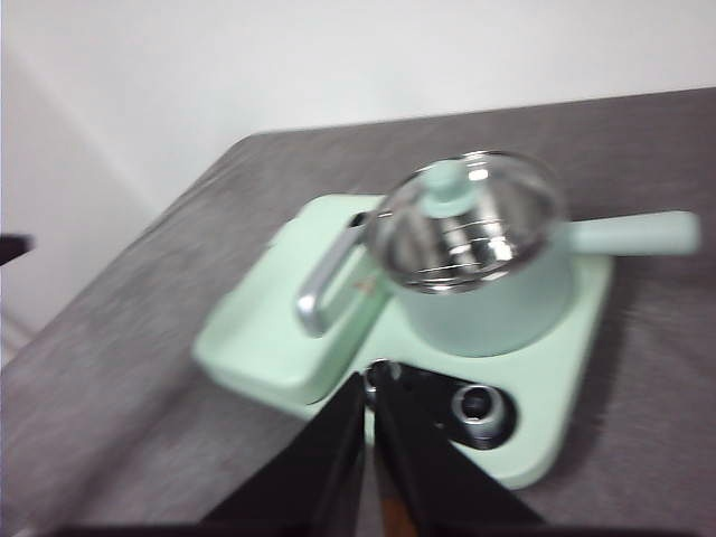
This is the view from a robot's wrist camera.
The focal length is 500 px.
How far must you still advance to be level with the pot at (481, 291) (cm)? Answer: The pot at (481, 291) is 21.8 cm ahead.
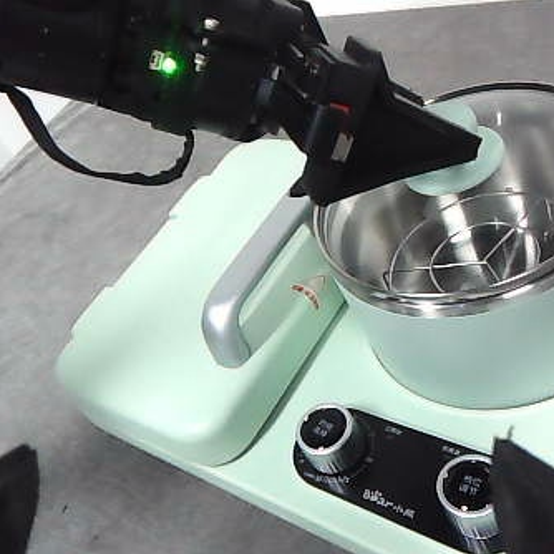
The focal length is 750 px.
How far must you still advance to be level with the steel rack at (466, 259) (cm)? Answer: The steel rack at (466, 259) is 29.1 cm ahead.
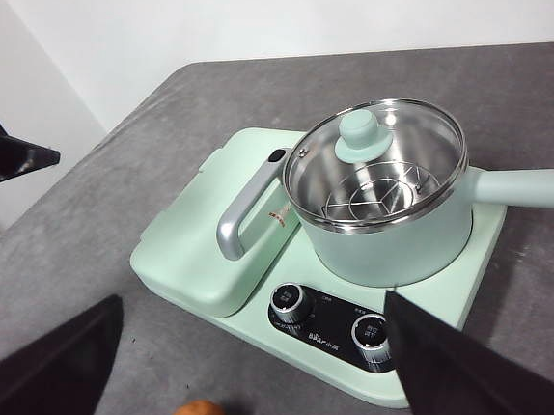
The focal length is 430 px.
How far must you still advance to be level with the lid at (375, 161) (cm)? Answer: The lid at (375, 161) is 28.0 cm ahead.
